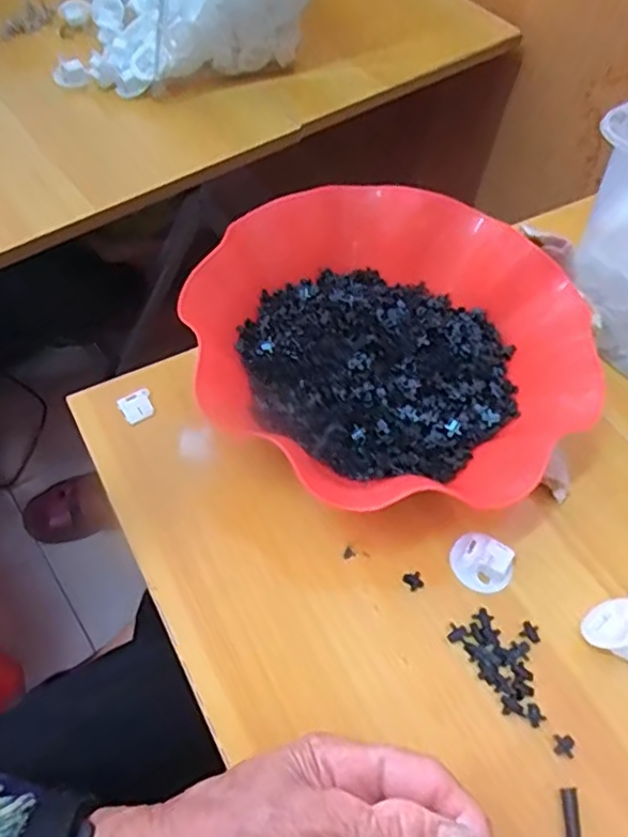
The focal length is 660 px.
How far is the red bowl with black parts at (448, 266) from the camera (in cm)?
38.9
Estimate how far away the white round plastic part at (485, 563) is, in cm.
35.0
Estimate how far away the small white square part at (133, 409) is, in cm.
41.9
